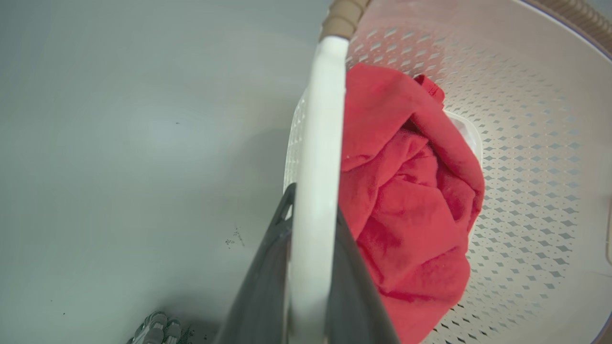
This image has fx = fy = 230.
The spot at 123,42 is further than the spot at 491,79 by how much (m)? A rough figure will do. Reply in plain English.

About 0.08 m.

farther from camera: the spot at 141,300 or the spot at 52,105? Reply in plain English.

That would be the spot at 141,300.

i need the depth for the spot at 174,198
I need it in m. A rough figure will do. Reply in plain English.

Maybe 0.30 m.

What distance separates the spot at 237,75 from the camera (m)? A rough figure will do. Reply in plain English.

Depth: 0.30 m.

